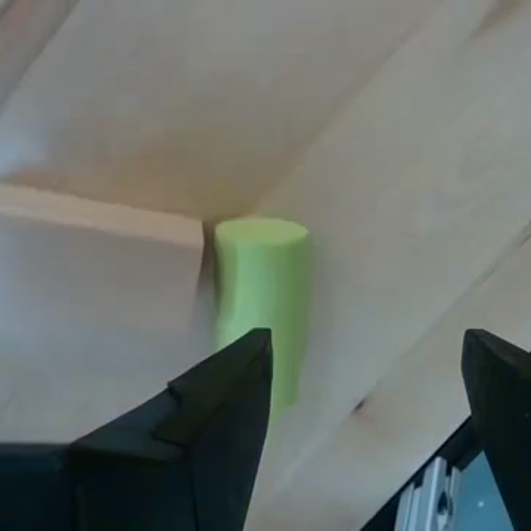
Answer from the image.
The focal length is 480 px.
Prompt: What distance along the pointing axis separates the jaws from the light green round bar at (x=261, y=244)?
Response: approximately 4.0 cm

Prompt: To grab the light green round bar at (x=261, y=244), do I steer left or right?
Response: left

